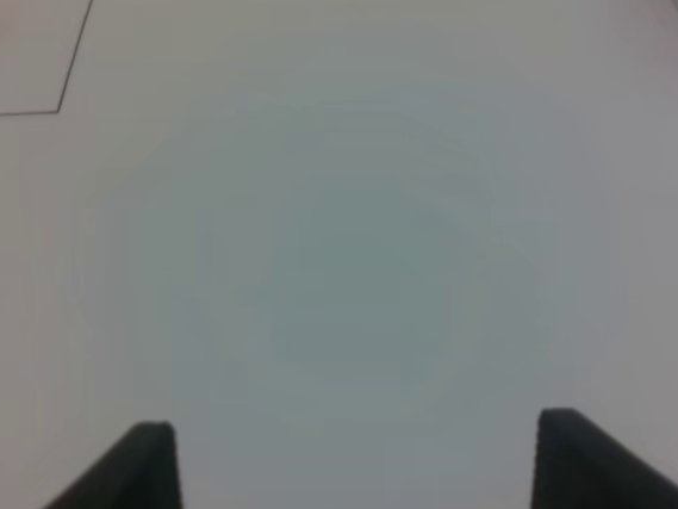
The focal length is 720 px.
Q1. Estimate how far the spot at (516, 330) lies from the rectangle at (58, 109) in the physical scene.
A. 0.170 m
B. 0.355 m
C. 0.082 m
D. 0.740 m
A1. B.

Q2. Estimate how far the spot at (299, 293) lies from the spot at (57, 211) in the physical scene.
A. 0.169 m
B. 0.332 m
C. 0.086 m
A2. A.

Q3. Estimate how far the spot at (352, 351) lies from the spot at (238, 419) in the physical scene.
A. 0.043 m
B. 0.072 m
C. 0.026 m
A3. B.

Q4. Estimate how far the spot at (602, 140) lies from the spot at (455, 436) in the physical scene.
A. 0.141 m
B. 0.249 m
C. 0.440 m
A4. B.

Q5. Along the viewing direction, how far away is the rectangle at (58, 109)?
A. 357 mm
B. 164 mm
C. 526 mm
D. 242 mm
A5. C.

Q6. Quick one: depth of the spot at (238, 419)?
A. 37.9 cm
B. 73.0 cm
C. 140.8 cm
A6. A.

